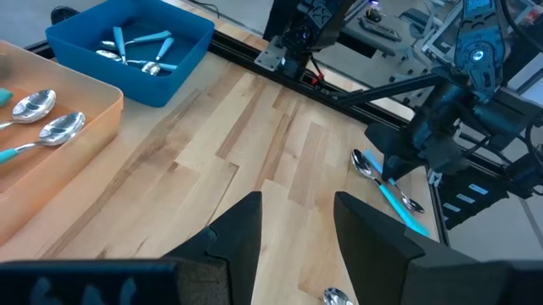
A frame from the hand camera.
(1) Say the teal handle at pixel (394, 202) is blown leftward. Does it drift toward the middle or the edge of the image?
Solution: the middle
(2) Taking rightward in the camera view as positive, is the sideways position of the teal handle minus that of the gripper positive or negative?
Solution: positive
